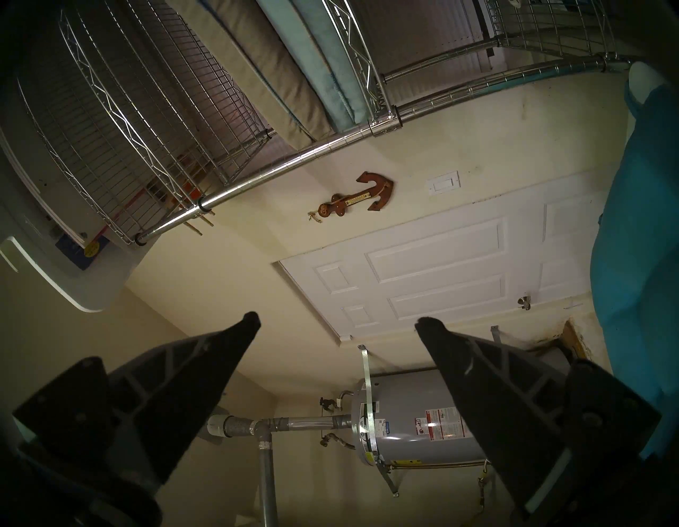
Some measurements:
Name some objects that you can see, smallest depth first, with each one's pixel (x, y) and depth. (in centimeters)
1. teal fabric item: [315, 16], 30.1 cm
2. teal fabric item: [284, 16], 30.4 cm
3. beige cushion: [268, 75], 35.5 cm
4. white light switch: [450, 181], 91.1 cm
5. wooden anchor decoration: [383, 188], 93.6 cm
6. white panel door: [477, 260], 118.6 cm
7. gray water heater: [418, 421], 147.9 cm

